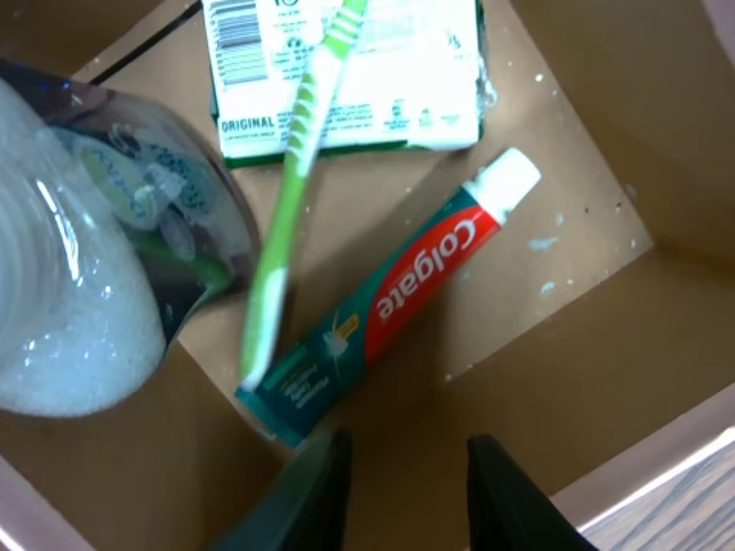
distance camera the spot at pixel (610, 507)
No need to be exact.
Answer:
0.10 meters
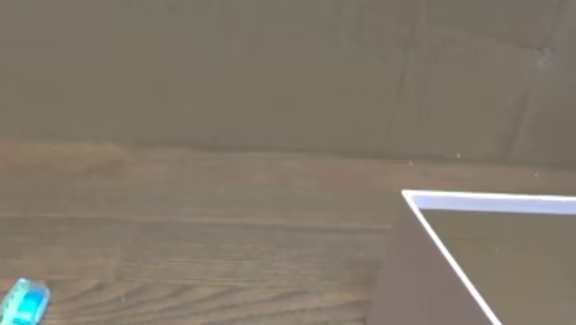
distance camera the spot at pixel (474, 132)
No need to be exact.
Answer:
0.66 meters
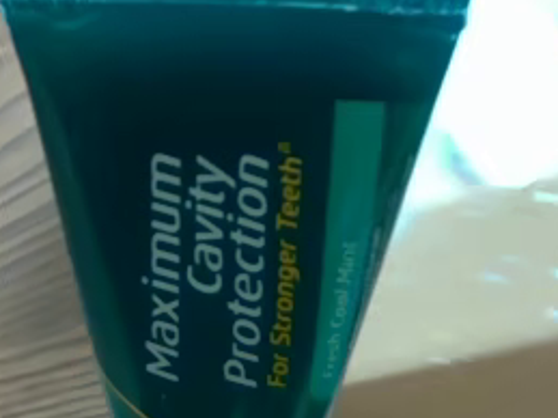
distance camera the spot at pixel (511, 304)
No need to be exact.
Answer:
0.32 meters
